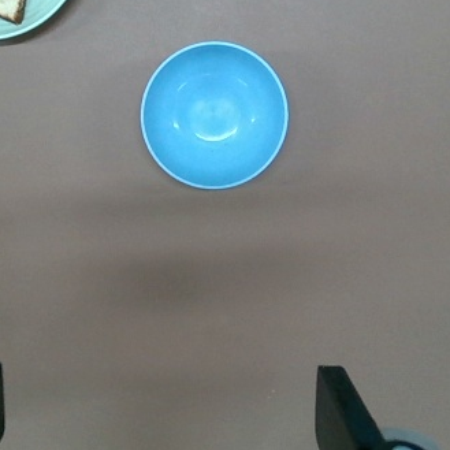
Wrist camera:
- The blue bowl seen at [214, 110], left of the hand or right of it?
- Right
- Please tell me the depth of the blue bowl seen at [214, 110] as seen from the camera.
- 52.4 cm
- Vertically, in the tool's frame, how far is it from the tool tip's line to the blue bowl seen at [214, 110]?
- Up 9.6 cm
